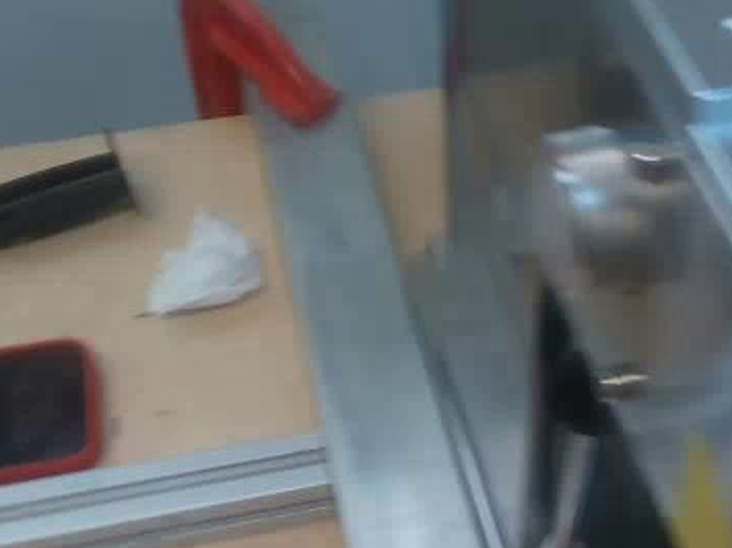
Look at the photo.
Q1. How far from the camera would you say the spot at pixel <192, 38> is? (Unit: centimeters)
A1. ~70.5 cm.

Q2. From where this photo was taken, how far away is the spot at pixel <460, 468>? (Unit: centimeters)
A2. ~50.0 cm.

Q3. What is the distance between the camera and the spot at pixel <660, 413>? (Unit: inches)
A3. ~10.8 in.

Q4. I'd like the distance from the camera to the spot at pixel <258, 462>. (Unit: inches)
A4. ~21.0 in.

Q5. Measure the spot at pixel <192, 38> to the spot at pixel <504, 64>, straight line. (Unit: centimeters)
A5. ~37.3 cm.

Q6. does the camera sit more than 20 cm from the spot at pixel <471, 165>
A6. Yes.

